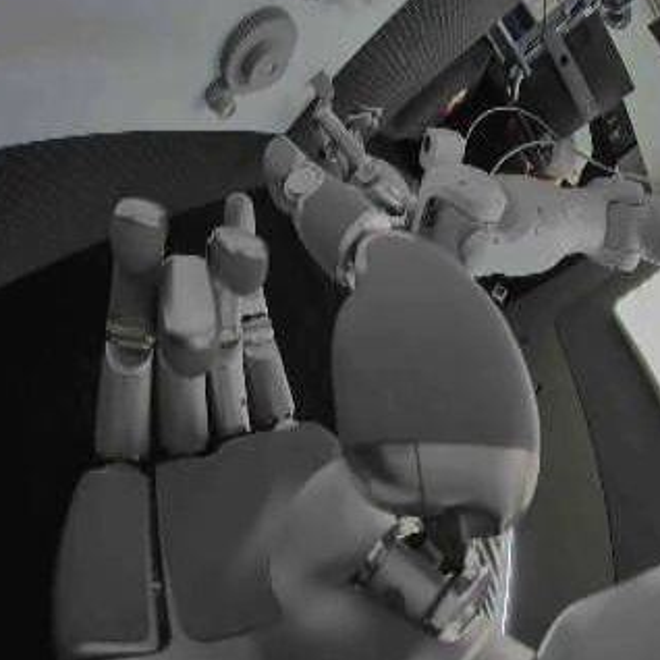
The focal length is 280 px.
Point x=162, y=146 further away than the disc near x=258, y=46?
Answer:
yes
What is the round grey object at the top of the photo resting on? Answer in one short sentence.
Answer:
It is on a pale, smooth surface.
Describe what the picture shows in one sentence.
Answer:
A grey robot hand with jointed fingers is seen up close, with a round grey object on a pale surface and another robot arm with cables in the background.
At what distance from the camera does point x=266, y=79 appear (centimetres)? No need to be exact.
Answer:
16 cm
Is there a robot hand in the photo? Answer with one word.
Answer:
Yes
